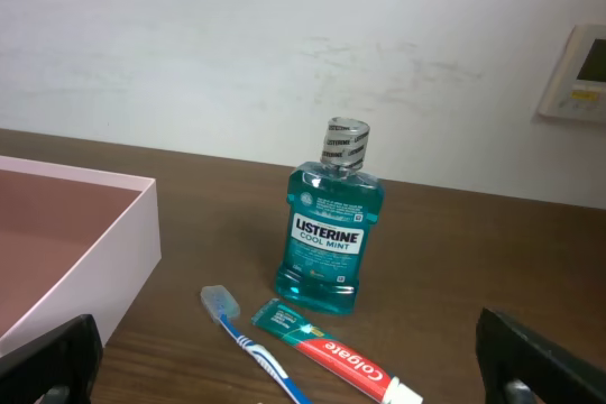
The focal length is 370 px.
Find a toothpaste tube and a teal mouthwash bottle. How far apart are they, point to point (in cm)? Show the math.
Toothpaste tube: pixel (369, 380), depth ≈ 25.9 cm
Teal mouthwash bottle: pixel (334, 192), depth ≈ 27.7 cm
Offset across the image ≈ 13.7 cm
Depth offset = 27.7 - 25.9 = 1.8 cm
Straight-line distance = √(offset across the image² + depth offset²) = √(13.7² + 1.8²) = 13.8 cm
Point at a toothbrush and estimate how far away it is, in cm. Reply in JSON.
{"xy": [217, 299], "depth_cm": 32.8}
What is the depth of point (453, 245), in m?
0.47
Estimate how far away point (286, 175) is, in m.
0.60
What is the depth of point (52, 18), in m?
0.56
